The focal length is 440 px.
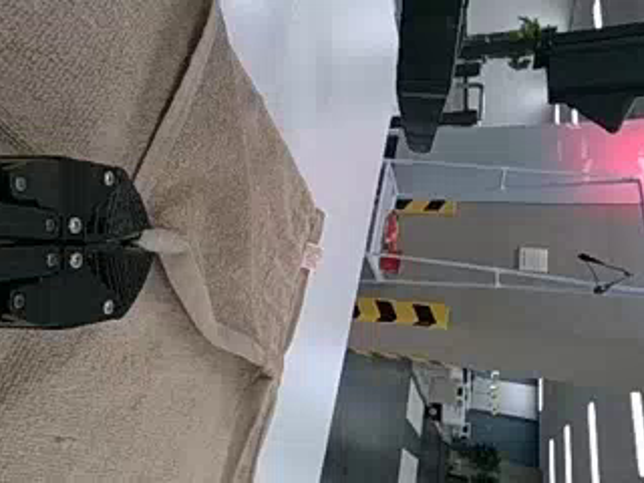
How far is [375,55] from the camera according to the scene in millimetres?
649

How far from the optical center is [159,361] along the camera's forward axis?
0.230m

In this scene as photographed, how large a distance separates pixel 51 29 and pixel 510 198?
7.966 feet

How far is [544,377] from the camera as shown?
256.1cm

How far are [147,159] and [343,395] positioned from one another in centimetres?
341.9

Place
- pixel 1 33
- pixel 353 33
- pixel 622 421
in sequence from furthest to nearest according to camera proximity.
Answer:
1. pixel 622 421
2. pixel 353 33
3. pixel 1 33

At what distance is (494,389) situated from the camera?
13.217 metres

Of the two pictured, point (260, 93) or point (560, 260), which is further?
point (560, 260)

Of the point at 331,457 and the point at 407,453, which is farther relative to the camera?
the point at 407,453

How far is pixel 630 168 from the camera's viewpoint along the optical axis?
2.172 meters

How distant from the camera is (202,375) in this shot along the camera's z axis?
266mm

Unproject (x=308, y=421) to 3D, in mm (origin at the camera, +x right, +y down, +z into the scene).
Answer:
(-15, 192, 466)

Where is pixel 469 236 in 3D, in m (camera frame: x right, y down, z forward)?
(0.758, -0.026, 2.297)

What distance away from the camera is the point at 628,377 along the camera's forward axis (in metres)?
2.235

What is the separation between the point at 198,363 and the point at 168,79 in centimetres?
16.4

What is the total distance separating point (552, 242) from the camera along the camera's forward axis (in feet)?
7.056

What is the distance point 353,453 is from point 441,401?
499.3 centimetres

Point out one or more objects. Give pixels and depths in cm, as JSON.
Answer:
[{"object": "towel", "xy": [218, 202], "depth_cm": 26.4}]
